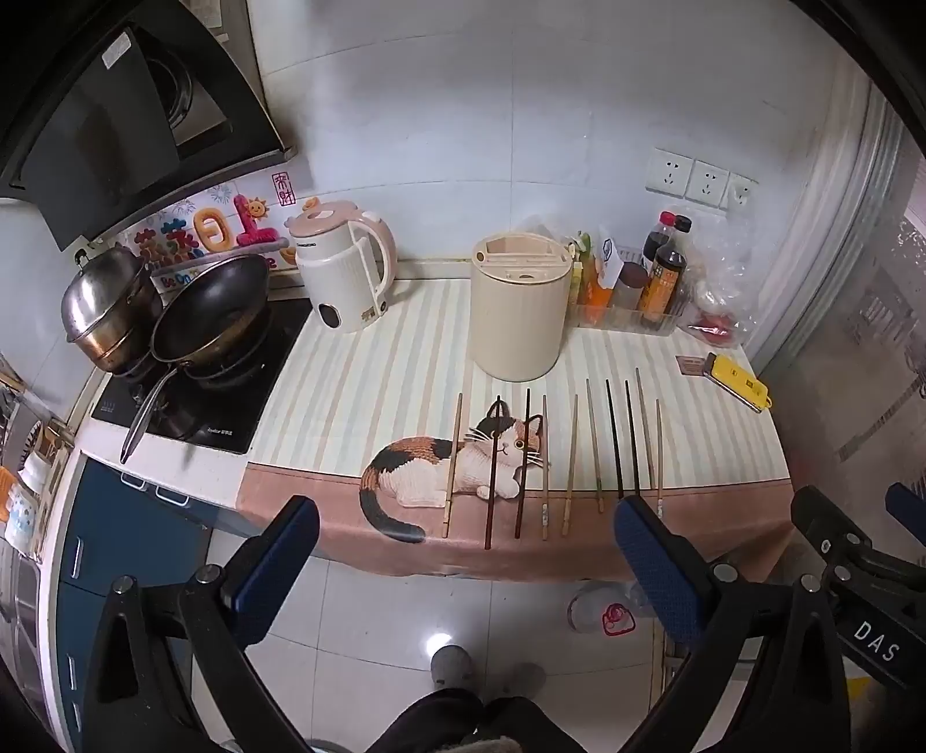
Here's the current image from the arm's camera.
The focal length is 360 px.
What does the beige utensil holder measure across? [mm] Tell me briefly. roughly 141 millimetres
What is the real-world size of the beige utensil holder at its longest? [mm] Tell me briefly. It's 245 millimetres long.
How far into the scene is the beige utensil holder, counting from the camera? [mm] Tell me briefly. Around 454 millimetres.
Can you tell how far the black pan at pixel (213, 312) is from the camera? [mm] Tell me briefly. Close to 662 millimetres.
